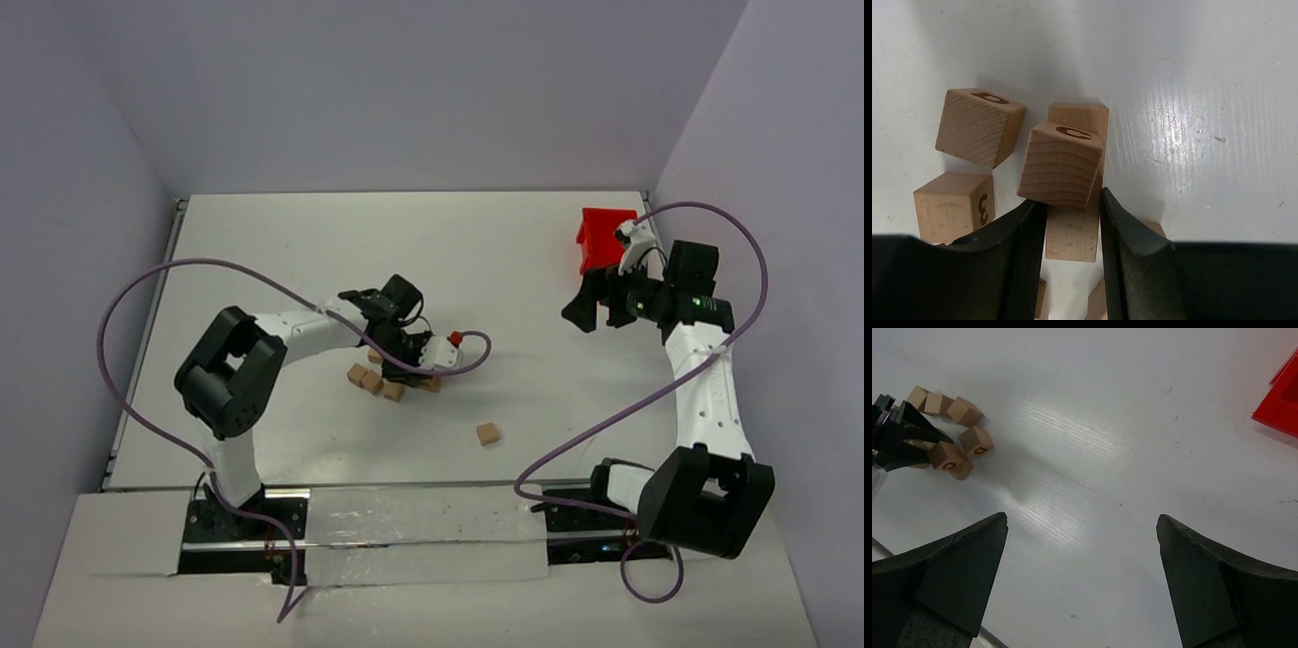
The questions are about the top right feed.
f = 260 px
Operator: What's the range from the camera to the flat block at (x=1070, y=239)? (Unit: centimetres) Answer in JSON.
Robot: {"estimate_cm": 14.4}
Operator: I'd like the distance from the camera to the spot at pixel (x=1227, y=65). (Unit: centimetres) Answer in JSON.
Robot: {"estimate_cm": 13.4}
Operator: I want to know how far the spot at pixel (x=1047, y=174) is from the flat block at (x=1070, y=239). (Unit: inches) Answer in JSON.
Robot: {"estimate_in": 2.1}
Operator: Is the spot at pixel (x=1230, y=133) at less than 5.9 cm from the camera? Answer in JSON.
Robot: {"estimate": false}
